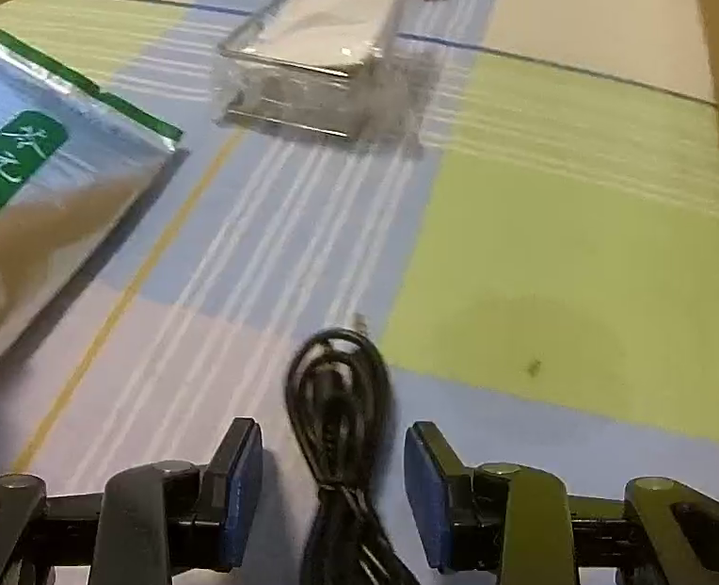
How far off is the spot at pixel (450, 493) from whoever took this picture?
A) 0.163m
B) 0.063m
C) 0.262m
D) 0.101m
D)
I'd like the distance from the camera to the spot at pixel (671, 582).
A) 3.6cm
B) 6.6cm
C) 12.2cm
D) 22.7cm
B)
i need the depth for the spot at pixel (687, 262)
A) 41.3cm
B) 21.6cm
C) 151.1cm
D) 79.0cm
B)
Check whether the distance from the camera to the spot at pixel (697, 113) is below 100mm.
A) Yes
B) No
B)
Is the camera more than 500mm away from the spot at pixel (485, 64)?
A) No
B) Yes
A)
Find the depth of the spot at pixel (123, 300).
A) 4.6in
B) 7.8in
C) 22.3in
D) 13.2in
B)
